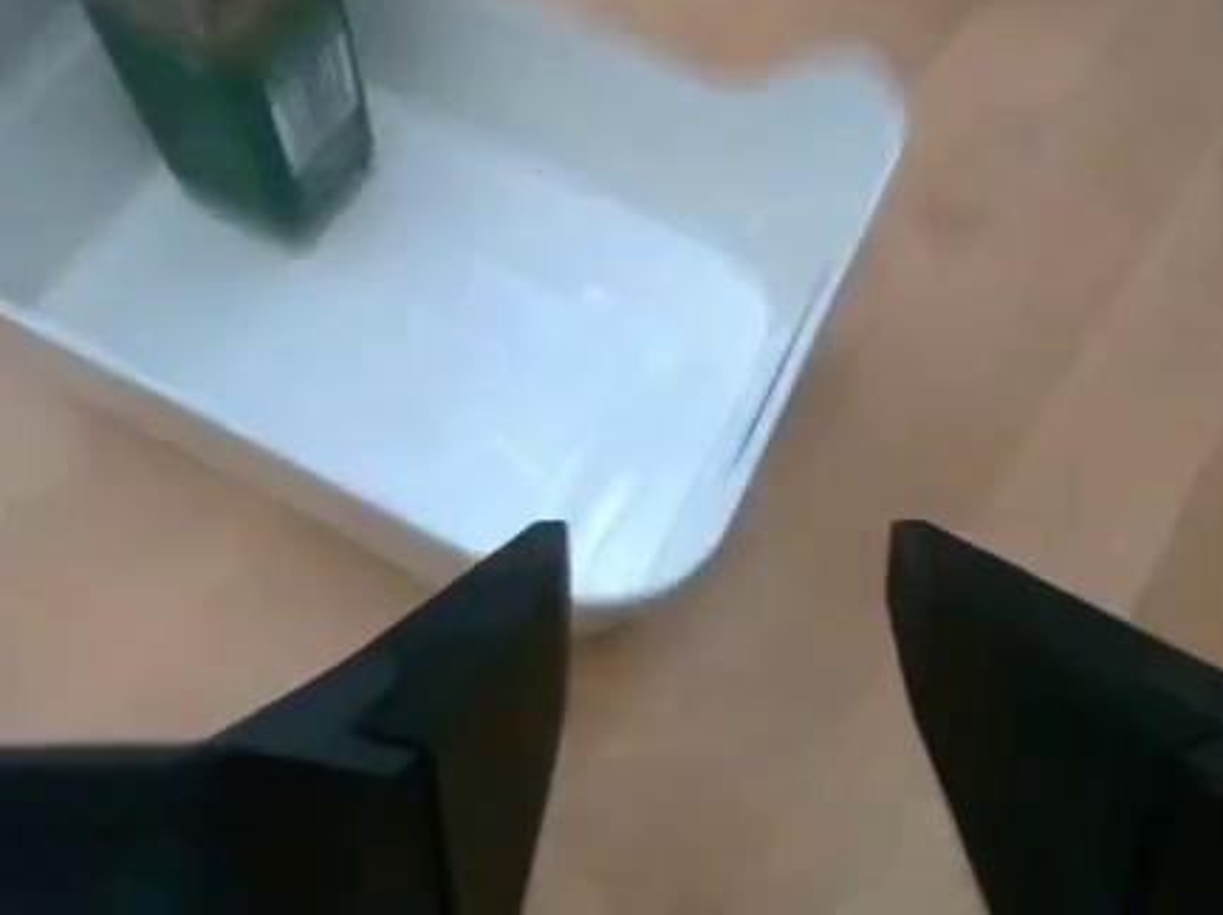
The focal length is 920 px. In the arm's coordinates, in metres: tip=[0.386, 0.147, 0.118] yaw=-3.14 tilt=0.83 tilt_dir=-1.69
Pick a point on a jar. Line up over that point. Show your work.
Jar: at (224, 40)
Spot straight below the gripper: (615, 730)
Gap right in the image ≈ -0.095 m
Gap up in the image ≈ 0.127 m
Image right, in the arm's axes = (cos(yaw), sin(yaw)) = (cos(-3.14), sin(-3.14)) = (-1.000, -0.002)
Image up, in the arm's axes = (-sin(yaw), cos(yaw)) = (0.002, -1.000)
Move = gap right × image right + gap up × image up = -0.095 × (-1.000, -0.002) + 0.127 × (0.002, -1.000) = (0.095, -0.127) m
Goal = tip + move = (0.386, 0.147) + (0.095, -0.127) = (0.481, 0.020) m
Length of the move = √(0.095² + (-0.127)²) = 0.159 m
Lined up before the move (within 0.02 m)? 0.159 ≥ 0.02, so no
